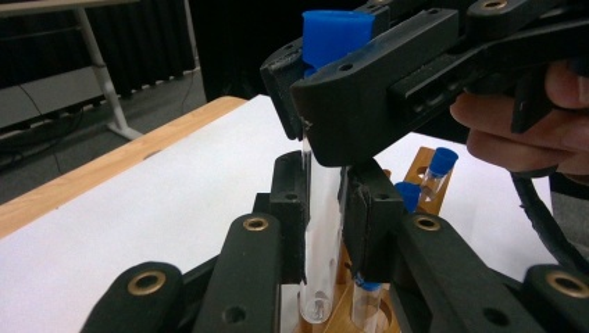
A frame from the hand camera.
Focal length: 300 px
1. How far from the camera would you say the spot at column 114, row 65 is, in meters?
About 2.037 m.
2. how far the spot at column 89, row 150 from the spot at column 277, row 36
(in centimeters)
About 123.3 cm.
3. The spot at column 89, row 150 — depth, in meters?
About 1.633 m.
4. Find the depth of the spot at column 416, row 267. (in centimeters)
About 5.9 cm.
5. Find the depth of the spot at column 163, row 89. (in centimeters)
About 234.9 cm.
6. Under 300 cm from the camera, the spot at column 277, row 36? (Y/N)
Y.
